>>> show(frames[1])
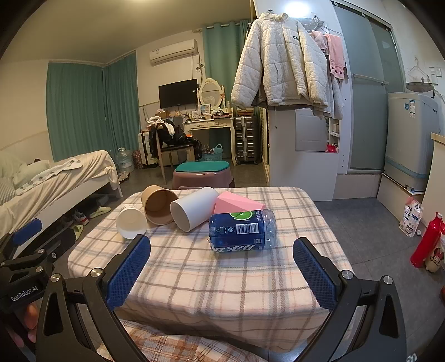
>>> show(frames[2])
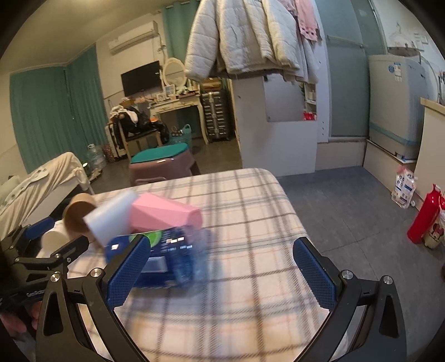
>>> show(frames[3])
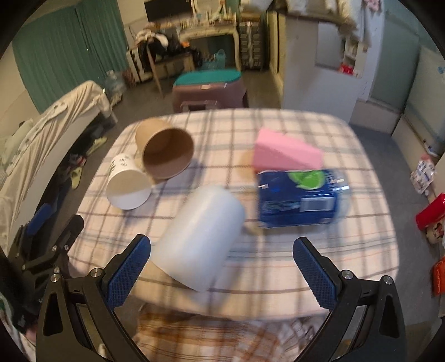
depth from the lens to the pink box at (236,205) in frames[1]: 0.34 metres.
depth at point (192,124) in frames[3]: 0.36 metres.
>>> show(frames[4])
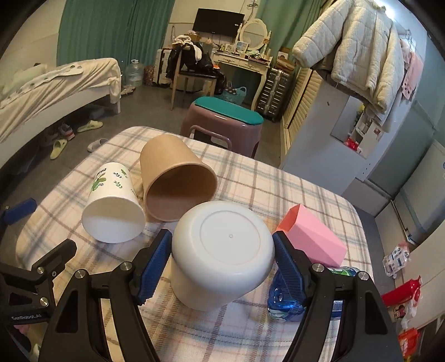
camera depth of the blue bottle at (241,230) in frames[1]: 0.26 metres.
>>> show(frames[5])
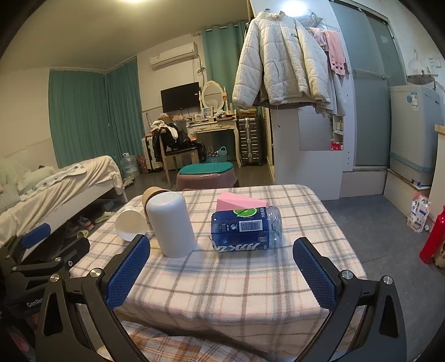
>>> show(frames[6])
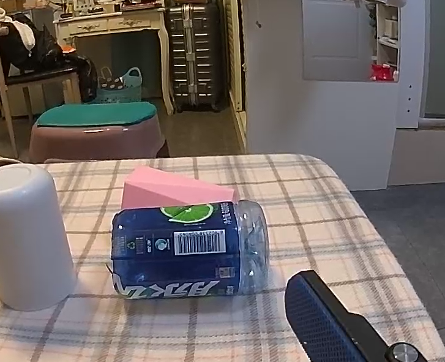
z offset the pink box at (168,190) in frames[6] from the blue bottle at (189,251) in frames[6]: 0.07 metres.
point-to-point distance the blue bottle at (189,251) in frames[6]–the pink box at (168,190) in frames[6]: 0.09 metres.
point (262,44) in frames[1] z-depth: 0.81 metres.
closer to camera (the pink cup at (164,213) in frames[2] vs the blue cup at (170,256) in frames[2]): The blue cup.
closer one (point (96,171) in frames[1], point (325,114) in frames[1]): Point (325,114) in frames[1].
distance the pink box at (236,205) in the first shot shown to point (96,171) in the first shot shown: 1.64 metres.
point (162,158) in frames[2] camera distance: 0.72 metres.
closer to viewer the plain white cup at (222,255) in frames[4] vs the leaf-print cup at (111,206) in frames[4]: The plain white cup.
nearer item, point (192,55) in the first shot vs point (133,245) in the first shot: Point (133,245) in the first shot.
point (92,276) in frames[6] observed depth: 0.30 metres.
